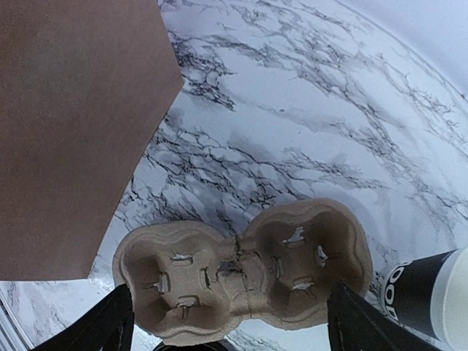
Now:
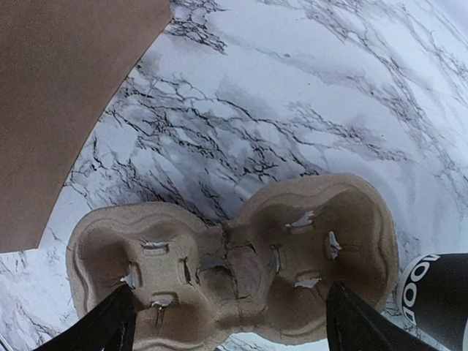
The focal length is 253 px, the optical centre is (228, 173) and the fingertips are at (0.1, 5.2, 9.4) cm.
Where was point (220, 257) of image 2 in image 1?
[233, 262]
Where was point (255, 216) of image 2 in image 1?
[259, 231]
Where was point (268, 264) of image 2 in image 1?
[270, 268]
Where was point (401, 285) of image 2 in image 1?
[382, 287]
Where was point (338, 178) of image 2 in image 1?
[319, 201]
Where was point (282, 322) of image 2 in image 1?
[282, 312]
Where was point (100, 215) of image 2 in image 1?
[143, 231]
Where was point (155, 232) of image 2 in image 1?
[185, 245]
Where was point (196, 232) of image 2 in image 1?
[216, 241]
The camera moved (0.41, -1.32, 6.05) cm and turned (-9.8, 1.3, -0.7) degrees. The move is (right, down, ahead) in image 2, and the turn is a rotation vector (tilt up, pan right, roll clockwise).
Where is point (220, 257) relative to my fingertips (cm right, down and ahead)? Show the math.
Same point in image 1: (233, 262)
Lens distortion: small
With the camera's turn undone = (233, 262) rotated by (9.8, -1.3, 0.7) degrees = (226, 216)
Shift in y = 216 - 257 = -41 px
Pixels from centre = 216 - 173 = 43 px
Depth = (focal length · move down - pixels from centre · move ahead) / shift = (253 · (-1.32) - 43 · 6.05) / (-41) = (-333.96 - 260.15) / (-41) = -594.11 / (-41) = 14.5 cm
Right of the camera ≈ -0.5 cm
Down from the camera ≈ 5.0 cm
From the fingertips = (right, down, depth) - fingertips = (-0.5, 5.0, 14.5) - (0.1, 5.2, 9.4) = (-0.6, -0.2, 5.1) cm
If I closed now, would that point be between the fingertips? no
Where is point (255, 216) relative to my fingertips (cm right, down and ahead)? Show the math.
Same point in image 1: (259, 231)
Lens distortion: small
With the camera's turn undone = (259, 231) rotated by (9.8, -1.3, 0.7) degrees = (252, 187)
Shift in y = 187 - 216 = -29 px
Pixels from centre = 187 - 173 = 14 px
Depth = (focal length · move down - pixels from centre · move ahead) / shift = (253 · (-1.32) - 14 · 6.05) / (-29) = (-333.96 - 84.7) / (-29) = -418.66 / (-29) = 14.4 cm
Right of the camera = (x - centre x) · depth / focal length = (255 - 228) · 14.4 / 253 = 1.5 cm
Down from the camera = (y - centre y) · depth / focal length = (216 - 173) · 14.4 / 253 = 2.4 cm
From the fingertips = (right, down, depth) - fingertips = (1.5, 2.4, 14.4) - (0.1, 5.2, 9.4) = (1.4, -2.8, 5.0) cm
If I closed now, would that point be between the fingertips? no
